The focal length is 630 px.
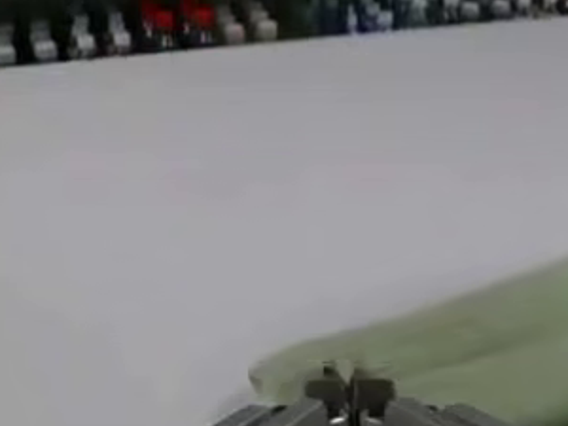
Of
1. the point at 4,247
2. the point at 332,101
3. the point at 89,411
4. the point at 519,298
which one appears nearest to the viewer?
the point at 89,411

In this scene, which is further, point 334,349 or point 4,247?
point 4,247

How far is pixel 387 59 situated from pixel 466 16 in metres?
0.997

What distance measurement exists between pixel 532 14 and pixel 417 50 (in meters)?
1.077

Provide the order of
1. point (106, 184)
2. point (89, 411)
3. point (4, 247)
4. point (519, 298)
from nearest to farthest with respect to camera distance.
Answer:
point (89, 411)
point (519, 298)
point (4, 247)
point (106, 184)

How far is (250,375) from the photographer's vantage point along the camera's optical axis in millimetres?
252

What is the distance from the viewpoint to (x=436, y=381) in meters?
0.254

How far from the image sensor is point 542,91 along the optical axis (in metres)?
0.491

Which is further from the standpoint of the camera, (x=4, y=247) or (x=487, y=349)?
(x=4, y=247)

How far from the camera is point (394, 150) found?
411 mm

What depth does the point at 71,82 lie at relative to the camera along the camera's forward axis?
488 mm

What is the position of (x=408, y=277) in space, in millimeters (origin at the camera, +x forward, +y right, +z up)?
(308, 62, -32)

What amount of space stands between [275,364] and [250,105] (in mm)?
250

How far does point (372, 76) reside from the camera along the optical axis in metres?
0.508

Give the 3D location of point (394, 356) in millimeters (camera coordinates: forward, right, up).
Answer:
(261, 47, -61)

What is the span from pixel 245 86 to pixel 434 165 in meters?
0.170

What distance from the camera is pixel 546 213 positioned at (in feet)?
1.168

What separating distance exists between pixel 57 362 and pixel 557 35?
0.549m

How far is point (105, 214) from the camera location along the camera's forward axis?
35.0 cm

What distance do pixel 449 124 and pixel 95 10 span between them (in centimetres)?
111.4

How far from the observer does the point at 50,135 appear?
420 mm

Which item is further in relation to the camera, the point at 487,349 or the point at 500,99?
the point at 500,99

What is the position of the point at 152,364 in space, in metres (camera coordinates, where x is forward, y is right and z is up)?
(0.262, -0.055, -0.063)
